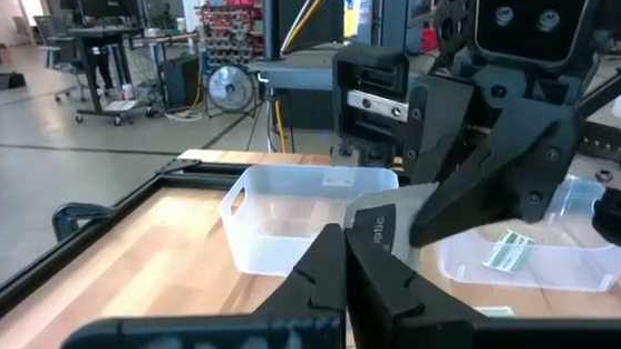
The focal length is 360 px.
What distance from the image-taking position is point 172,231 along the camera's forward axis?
0.495 m

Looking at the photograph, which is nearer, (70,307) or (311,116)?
(70,307)

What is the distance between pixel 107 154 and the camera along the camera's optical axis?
310.4 centimetres

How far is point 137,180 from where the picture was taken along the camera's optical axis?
8.547 feet

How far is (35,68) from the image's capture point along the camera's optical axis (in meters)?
5.002

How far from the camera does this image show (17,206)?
2300 mm

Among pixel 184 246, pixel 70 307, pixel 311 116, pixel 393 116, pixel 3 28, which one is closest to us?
pixel 393 116

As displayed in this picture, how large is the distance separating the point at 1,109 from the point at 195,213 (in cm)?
547.7

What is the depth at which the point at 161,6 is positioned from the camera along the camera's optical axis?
4103 millimetres

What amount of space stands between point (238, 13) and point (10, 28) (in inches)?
137.02

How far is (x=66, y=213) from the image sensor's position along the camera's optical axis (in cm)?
49.3

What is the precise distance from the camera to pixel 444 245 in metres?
0.384

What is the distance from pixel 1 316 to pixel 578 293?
23.09 inches

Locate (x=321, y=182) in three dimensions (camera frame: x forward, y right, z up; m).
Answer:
(0.519, 0.016, -0.011)

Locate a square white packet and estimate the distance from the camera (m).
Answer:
(384,226), 0.121 m

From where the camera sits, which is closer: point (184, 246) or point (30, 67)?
point (184, 246)

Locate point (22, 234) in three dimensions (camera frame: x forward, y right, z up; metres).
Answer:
(2.001, -1.603, -0.336)

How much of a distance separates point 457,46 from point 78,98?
5336 mm
